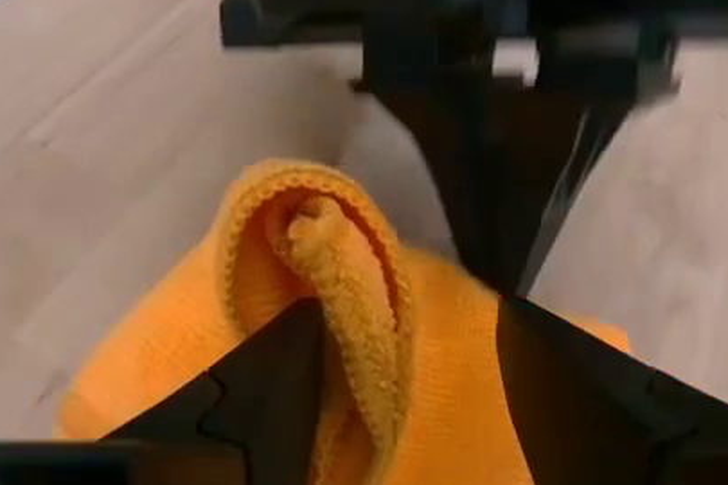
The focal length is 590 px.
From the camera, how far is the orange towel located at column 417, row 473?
Maybe 0.153m.
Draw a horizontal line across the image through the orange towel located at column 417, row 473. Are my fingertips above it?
Yes.
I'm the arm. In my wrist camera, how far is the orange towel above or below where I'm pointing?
0.060m down in the tool frame.
